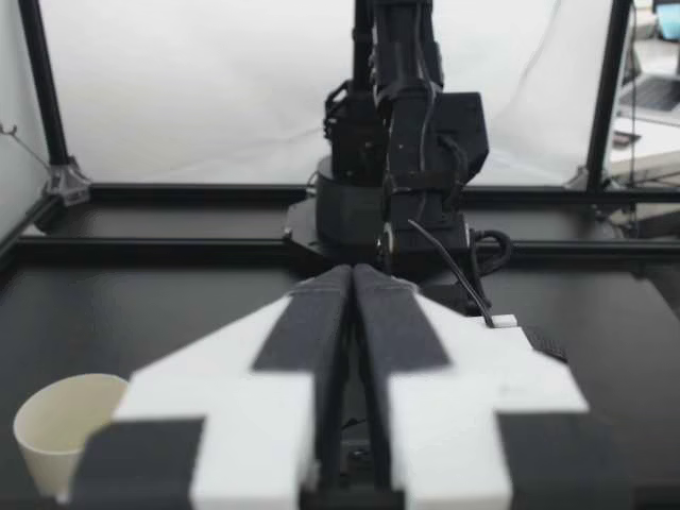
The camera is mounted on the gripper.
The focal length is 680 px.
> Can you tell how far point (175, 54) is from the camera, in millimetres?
788 millimetres
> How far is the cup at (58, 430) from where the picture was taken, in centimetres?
43.1 centimetres
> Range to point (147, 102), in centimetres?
80.2 centimetres
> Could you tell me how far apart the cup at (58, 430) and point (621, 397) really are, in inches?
15.2 inches
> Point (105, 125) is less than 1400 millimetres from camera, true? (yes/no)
yes
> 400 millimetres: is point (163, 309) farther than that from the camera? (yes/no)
yes
